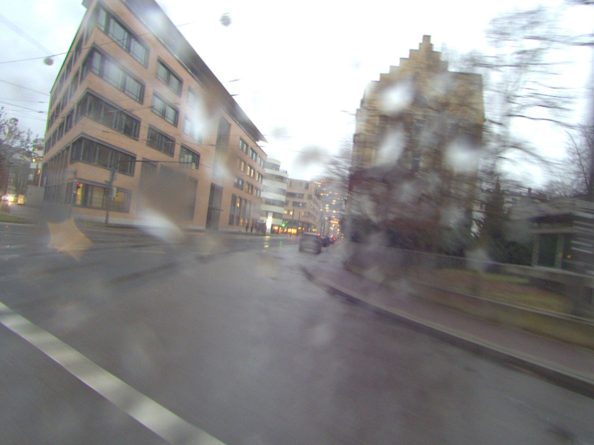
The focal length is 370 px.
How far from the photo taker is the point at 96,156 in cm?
3263

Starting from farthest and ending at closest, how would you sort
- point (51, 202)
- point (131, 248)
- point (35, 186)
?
point (35, 186) > point (51, 202) > point (131, 248)

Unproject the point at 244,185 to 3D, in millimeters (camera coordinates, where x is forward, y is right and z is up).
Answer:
(75708, -10519, 7288)

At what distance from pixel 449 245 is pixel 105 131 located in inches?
1256

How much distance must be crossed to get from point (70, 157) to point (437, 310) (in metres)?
36.3

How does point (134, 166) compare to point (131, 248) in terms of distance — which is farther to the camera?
point (134, 166)

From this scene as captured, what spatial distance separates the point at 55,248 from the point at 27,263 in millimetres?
3476

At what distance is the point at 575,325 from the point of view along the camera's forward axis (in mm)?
6592

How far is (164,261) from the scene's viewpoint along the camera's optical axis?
471 inches

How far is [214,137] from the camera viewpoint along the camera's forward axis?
57.1 meters

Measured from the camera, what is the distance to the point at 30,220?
24.2m

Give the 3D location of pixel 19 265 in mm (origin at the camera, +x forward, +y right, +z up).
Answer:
(8199, -5916, -892)

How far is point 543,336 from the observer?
6822mm

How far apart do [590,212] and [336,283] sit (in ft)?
21.8

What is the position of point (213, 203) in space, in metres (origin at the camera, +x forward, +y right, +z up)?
(63.95, -14.24, 3.18)

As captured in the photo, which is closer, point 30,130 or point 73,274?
point 73,274

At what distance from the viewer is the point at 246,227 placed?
3169 inches

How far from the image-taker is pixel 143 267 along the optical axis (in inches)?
396

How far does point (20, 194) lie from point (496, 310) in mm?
61688

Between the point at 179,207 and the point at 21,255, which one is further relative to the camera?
the point at 179,207

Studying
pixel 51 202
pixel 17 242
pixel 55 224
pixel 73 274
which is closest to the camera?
pixel 73 274

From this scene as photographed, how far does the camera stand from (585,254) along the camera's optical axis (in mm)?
7324

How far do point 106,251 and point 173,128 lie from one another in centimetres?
3494
